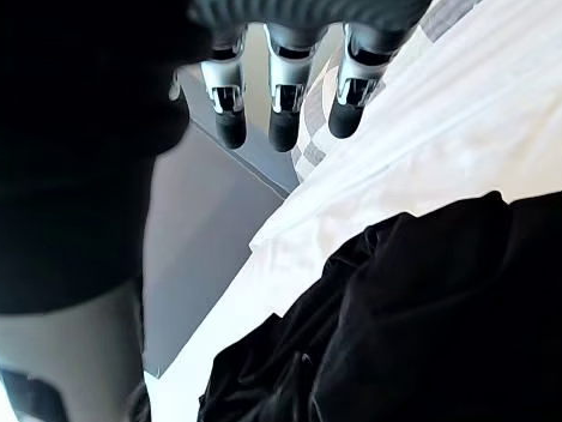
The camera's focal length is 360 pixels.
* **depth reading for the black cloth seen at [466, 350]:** 6 inches.
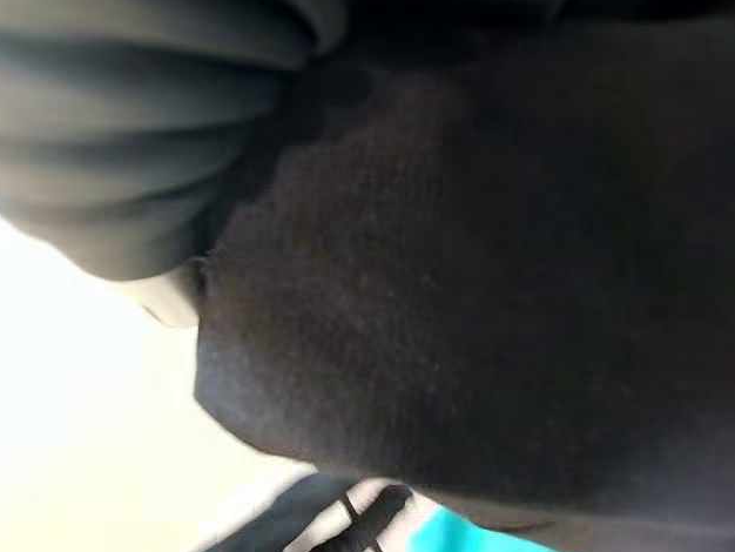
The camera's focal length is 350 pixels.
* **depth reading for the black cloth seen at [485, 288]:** 2 inches.
